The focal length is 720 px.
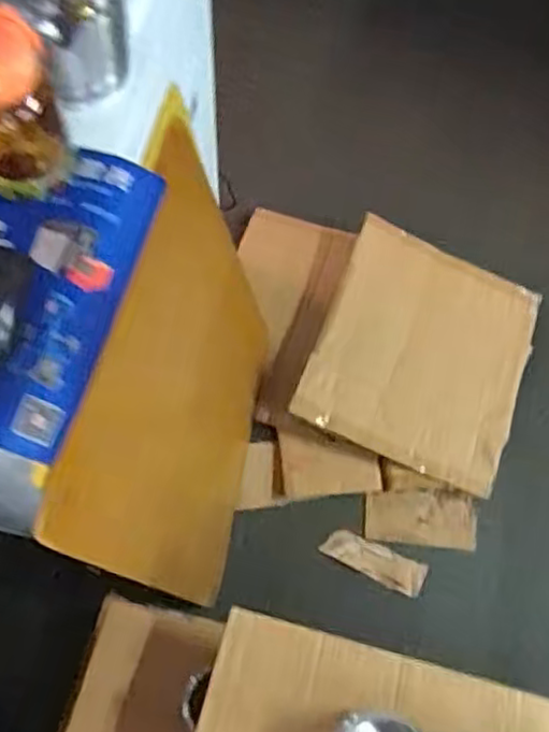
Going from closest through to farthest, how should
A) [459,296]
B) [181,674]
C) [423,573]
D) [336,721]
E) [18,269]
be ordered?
[18,269] < [336,721] < [181,674] < [423,573] < [459,296]

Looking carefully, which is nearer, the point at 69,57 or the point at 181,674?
the point at 69,57

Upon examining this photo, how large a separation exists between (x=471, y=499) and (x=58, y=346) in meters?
0.961

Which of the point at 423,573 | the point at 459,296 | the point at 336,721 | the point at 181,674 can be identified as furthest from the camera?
the point at 459,296

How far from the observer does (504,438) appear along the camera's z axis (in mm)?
1353

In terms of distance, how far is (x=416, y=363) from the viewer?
1421 mm

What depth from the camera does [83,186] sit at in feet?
2.216

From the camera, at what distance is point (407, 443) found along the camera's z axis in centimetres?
133.5

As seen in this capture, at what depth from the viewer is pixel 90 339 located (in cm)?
62.9

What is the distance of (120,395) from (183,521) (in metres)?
0.265

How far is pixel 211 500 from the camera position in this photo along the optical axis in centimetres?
135.7

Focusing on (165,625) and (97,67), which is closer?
(97,67)

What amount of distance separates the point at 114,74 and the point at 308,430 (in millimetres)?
782

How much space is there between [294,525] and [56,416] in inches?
31.44

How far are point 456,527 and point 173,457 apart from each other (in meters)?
0.541

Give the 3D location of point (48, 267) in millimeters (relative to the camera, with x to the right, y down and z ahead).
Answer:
(-202, -90, 636)

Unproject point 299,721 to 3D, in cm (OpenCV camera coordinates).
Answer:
(2.7, 38.3, 79.7)

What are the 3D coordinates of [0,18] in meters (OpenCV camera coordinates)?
(-0.214, -0.272, 0.545)

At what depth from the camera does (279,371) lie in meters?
1.383

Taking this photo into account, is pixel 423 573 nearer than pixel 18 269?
No

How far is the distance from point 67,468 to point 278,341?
0.474m

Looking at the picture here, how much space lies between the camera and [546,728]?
31.65 inches

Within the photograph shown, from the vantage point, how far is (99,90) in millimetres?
725
